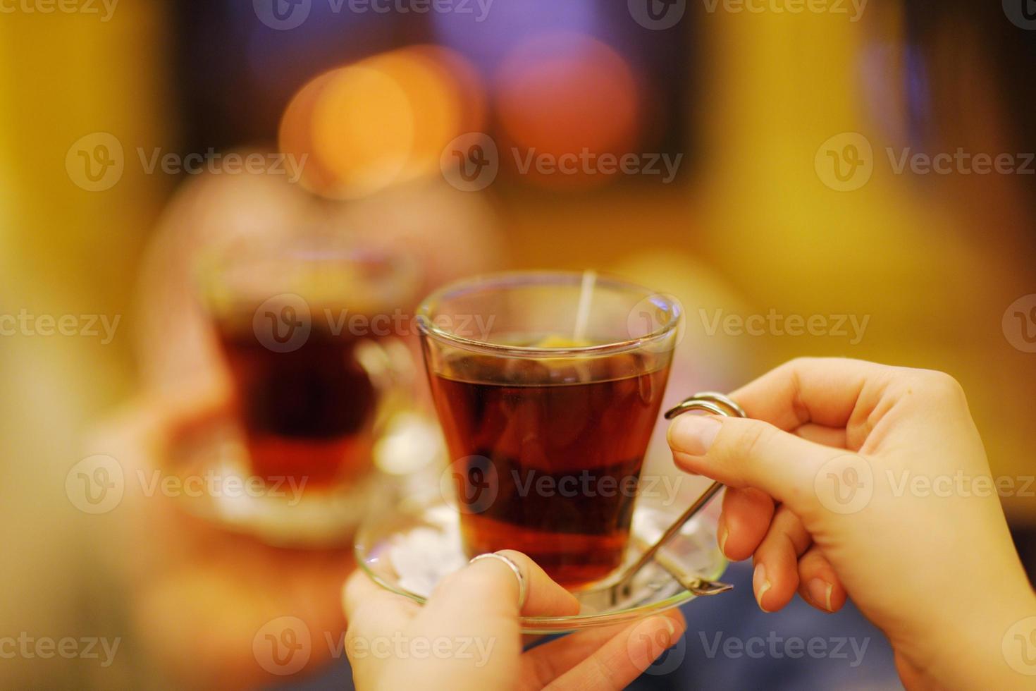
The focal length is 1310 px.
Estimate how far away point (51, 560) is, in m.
0.546
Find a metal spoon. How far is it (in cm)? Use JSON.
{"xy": [699, 503], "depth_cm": 37.1}
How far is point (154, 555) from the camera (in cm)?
51.1
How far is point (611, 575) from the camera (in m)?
0.396
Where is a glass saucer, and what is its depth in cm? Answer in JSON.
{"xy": [440, 551], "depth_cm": 40.7}
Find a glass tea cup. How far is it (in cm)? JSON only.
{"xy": [547, 410], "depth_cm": 37.2}
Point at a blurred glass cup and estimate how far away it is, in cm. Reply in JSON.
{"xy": [312, 350], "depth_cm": 48.6}
